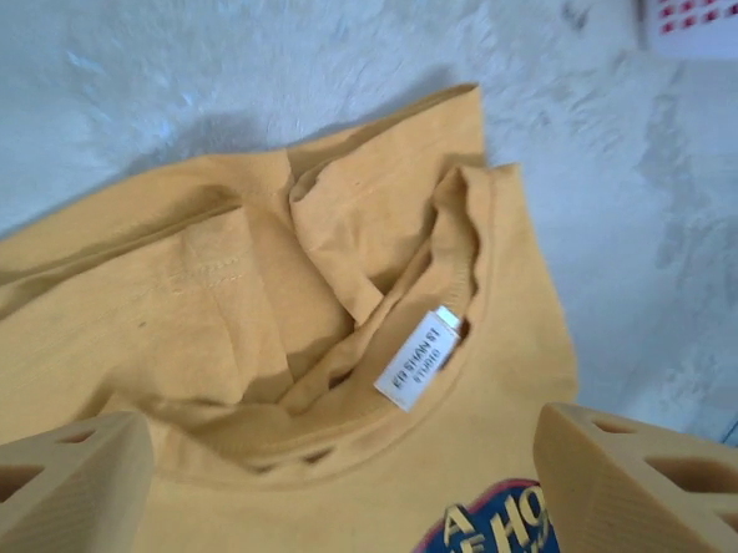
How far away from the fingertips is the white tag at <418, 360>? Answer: 11 cm
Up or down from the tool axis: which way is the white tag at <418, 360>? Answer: down
